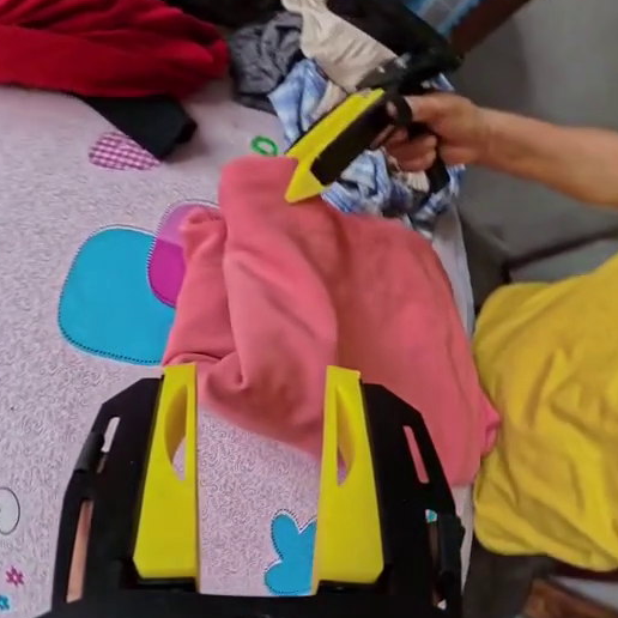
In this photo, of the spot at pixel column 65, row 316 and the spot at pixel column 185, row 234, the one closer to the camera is the spot at pixel column 65, row 316.
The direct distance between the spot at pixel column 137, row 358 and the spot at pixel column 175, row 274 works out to 95mm.
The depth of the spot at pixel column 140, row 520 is 58mm.
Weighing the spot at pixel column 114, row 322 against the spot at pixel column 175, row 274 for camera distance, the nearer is the spot at pixel column 114, row 322.
